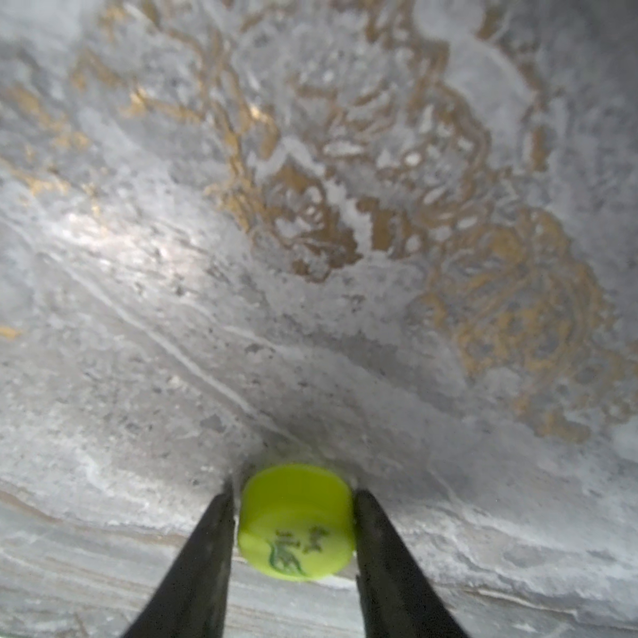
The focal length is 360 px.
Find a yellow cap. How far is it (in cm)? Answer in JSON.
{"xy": [295, 530], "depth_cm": 8.2}
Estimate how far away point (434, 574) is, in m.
0.110
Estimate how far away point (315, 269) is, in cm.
6.5
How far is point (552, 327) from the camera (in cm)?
6.8
